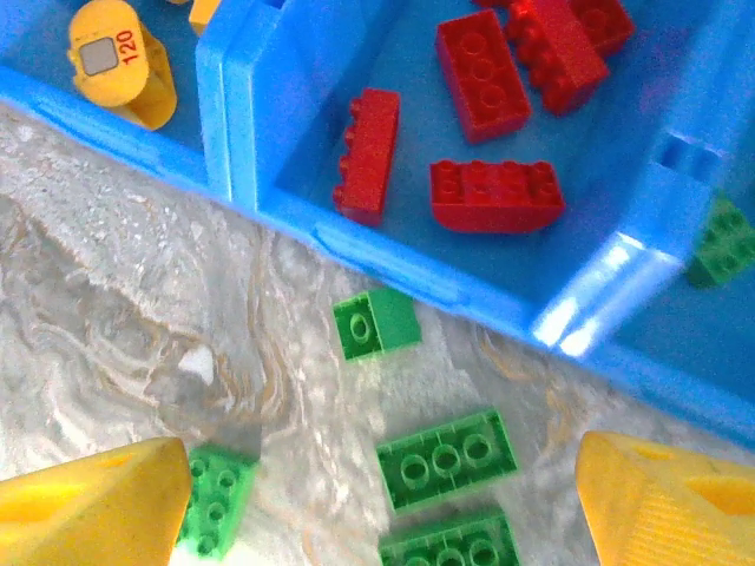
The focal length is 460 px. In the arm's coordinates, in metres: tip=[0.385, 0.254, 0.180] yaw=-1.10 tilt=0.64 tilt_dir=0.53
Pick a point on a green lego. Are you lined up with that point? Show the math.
Green lego: pixel (722, 242)
Spot straight below the gripper: (395, 408)
Offset right in the image ≈ 0.166 m
Offset up in the image ≈ 0.080 m
Image right, in the arm's axes = (cos(yaw), sin(yaw)) = (cos(-1.10), sin(-1.10)) = (0.454, -0.891)
Image up, in the arm's axes = (-sin(yaw), cos(yaw)) = (0.891, 0.454)
Move = offset right × image right + offset up × image up = 0.166 × (0.454, -0.891) + 0.080 × (0.891, 0.454) = (0.147, -0.112) m
Target = tip + move = (0.385, 0.254) + (0.147, -0.112) = (0.532, 0.142) m
Distance to move = √(0.147² + (-0.112)²) = 0.185 m
Lined up (within 0.02 m)? 0.185 ≥ 0.02, so no
